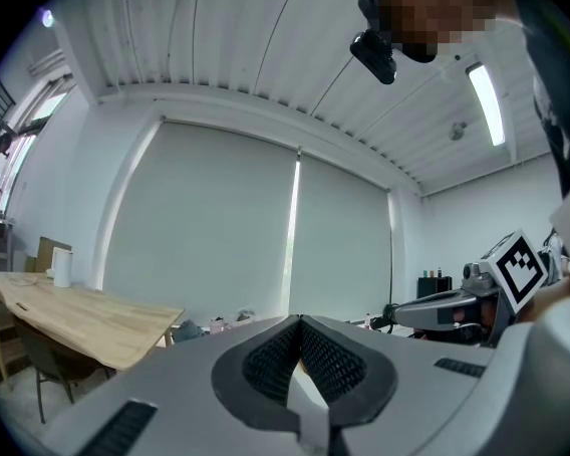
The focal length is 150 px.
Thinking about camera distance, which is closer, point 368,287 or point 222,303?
point 222,303

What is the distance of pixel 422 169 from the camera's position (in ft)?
6.470

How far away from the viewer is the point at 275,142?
5.743 feet

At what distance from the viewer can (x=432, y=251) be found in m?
2.026

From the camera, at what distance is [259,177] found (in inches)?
63.67

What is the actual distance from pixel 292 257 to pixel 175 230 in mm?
1145

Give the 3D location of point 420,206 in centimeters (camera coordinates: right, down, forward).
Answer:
(266.1, -48.3, 231.9)

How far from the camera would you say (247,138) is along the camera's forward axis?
5.484 ft

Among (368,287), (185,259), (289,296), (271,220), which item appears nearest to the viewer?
(185,259)

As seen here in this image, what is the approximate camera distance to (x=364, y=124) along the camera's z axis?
161.5 centimetres

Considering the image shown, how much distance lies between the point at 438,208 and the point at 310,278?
9.245 ft

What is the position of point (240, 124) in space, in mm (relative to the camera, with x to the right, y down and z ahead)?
(-533, -1214, 1579)

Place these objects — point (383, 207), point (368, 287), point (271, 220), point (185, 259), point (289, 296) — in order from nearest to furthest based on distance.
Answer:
point (185, 259), point (289, 296), point (271, 220), point (368, 287), point (383, 207)

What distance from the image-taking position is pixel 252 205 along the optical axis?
1528 mm

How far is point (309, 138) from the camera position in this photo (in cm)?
174.4

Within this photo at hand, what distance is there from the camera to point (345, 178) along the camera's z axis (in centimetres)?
200.5

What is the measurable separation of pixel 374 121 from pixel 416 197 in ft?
5.941

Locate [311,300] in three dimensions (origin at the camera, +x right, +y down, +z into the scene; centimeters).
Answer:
(27.2, 76.4, 145.6)

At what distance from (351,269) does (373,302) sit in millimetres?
650

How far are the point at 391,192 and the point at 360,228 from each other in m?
1.093

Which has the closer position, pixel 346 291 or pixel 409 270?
pixel 346 291

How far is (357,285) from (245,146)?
2168 millimetres

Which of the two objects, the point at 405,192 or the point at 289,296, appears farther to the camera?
the point at 405,192
